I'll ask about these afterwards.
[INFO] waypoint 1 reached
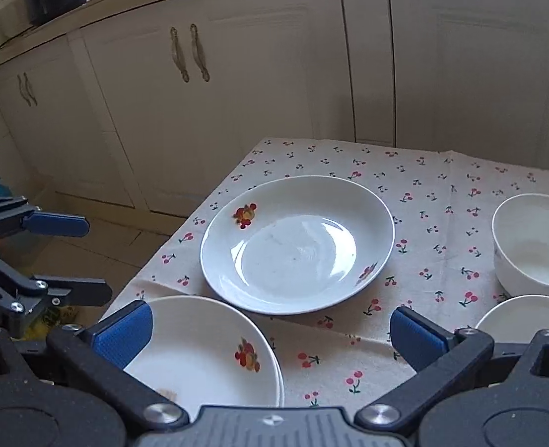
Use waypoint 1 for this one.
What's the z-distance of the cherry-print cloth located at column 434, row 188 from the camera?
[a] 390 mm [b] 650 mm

[a] 390 mm

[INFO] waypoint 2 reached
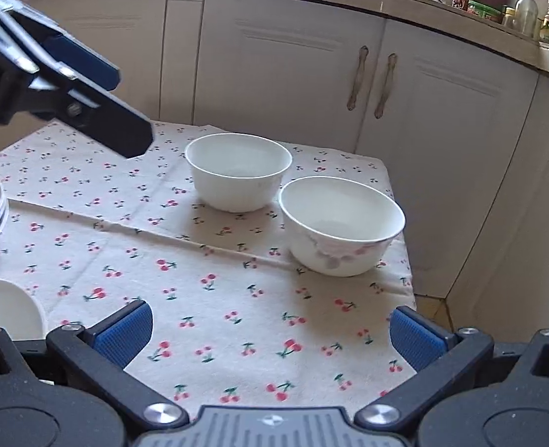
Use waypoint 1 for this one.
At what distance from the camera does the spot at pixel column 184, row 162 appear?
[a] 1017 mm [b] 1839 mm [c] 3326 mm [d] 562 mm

[a] 1017 mm

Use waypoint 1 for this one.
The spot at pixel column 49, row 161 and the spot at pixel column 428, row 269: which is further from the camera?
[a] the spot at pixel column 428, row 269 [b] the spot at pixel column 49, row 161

[b] the spot at pixel column 49, row 161

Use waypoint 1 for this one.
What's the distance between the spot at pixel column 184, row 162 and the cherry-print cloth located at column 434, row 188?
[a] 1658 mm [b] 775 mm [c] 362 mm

[b] 775 mm

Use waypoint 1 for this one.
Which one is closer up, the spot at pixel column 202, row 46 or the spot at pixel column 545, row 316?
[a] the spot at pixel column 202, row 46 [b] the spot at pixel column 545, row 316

[b] the spot at pixel column 545, row 316

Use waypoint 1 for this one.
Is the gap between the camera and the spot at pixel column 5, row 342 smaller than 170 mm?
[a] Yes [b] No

[a] Yes

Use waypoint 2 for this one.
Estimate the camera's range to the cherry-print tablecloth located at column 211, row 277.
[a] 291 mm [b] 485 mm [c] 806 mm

[a] 291 mm

